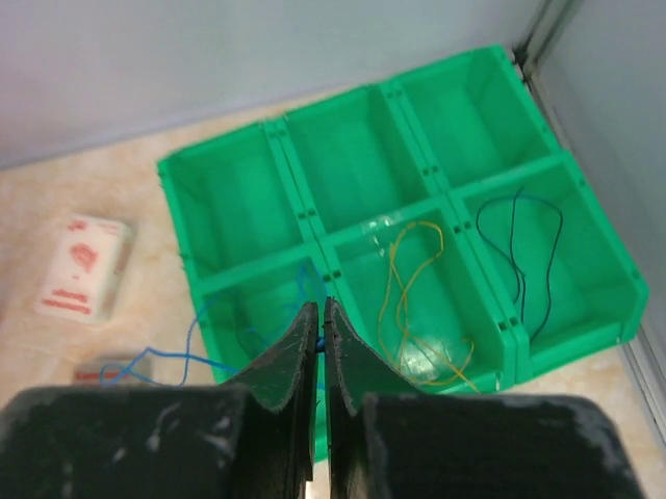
extra camera distance point (297, 84) compared to point (512, 207)	6.7 centimetres
extra depth of point (86, 175) over point (35, 403)	45.5 centimetres
point (447, 310) distance to camera	41.4 centimetres
point (471, 212) z distance from camera	40.1 centimetres
point (35, 403)–point (86, 175) distance	54.2 centimetres
